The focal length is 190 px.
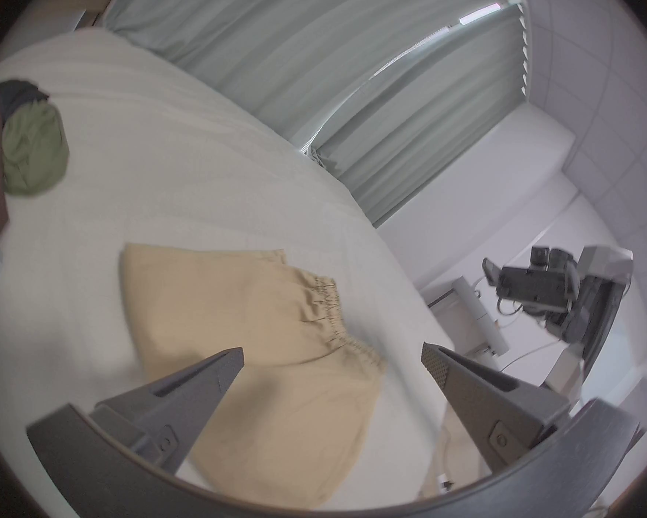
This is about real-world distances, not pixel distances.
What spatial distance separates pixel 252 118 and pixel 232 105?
0.128 meters

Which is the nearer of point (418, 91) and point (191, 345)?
point (191, 345)

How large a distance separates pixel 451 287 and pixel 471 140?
1766 millimetres

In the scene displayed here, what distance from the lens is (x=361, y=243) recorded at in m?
0.733

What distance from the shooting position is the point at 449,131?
1.361 metres

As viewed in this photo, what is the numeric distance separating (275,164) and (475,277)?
8.486ft

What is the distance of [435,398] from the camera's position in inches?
14.92

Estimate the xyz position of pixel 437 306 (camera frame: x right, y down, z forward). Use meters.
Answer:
(1.454, 0.615, 2.195)

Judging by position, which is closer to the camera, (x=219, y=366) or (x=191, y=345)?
(x=219, y=366)

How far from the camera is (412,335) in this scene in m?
0.525

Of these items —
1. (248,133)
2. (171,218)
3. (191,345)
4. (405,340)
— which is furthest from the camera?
(248,133)

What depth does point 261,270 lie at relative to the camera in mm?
217

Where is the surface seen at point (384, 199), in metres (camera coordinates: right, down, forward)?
(0.629, -0.623, 1.887)

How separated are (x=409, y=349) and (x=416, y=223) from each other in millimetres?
1799

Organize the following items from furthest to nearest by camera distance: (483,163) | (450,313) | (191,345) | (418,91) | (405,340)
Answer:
(450,313) → (483,163) → (418,91) → (405,340) → (191,345)

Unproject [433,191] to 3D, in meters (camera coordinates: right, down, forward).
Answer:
(1.202, -0.737, 1.839)

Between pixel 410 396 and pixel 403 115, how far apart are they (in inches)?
63.75

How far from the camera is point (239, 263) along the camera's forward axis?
0.197 m

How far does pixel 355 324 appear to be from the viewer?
34.1cm

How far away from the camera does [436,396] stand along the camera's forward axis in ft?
1.270

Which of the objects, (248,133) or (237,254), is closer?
(237,254)

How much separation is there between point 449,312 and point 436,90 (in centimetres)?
237.8

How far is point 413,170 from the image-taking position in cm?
162.2
